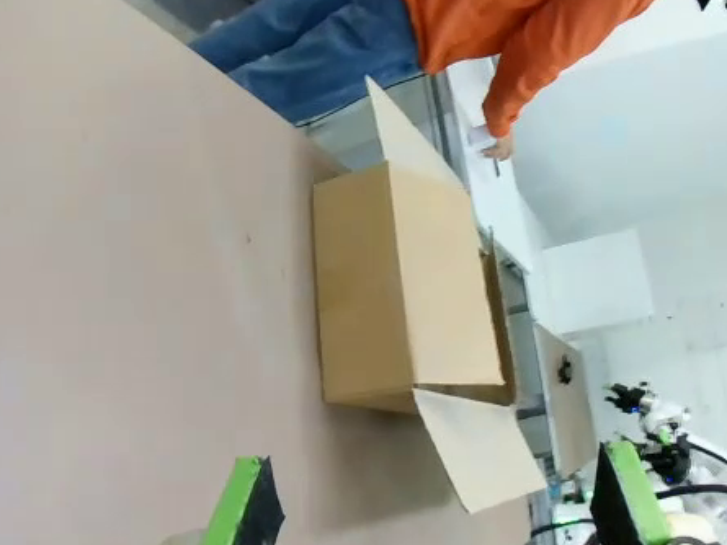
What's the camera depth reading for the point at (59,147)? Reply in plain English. The camera is 373 millimeters from the point at (59,147).
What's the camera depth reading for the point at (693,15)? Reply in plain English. The camera is 1775 millimeters from the point at (693,15).
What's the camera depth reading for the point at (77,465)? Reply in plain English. The camera is 326 millimeters from the point at (77,465).
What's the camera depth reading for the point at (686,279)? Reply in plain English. The camera is 3211 millimeters from the point at (686,279).
